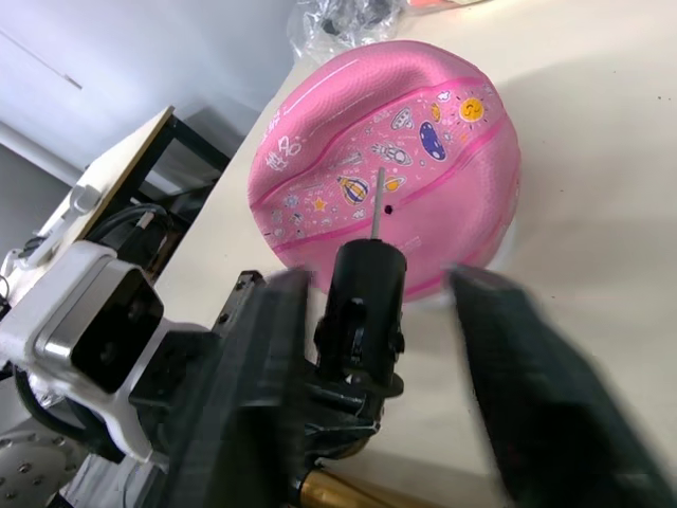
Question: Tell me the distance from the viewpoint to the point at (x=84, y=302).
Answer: 15.0 centimeters.

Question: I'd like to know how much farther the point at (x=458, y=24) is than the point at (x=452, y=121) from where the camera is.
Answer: 26.2 centimeters.

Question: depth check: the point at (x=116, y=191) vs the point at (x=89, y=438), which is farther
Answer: The point at (x=116, y=191).

